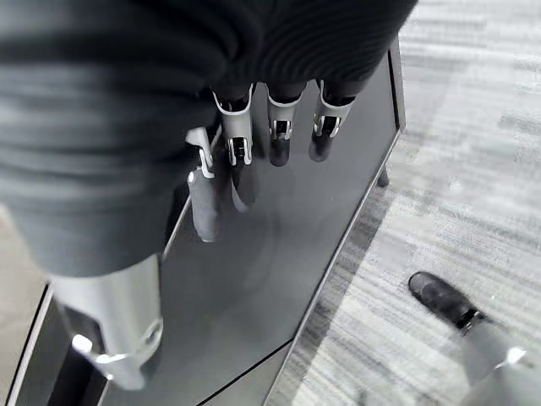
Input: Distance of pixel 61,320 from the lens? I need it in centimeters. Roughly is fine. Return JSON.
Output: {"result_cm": 11}
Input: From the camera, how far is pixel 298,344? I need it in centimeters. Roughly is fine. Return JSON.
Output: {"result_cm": 69}
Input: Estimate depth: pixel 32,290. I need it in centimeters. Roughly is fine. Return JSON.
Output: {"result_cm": 11}
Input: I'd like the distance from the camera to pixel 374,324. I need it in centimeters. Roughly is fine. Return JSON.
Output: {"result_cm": 60}
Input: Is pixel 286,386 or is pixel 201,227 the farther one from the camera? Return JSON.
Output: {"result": "pixel 286,386"}
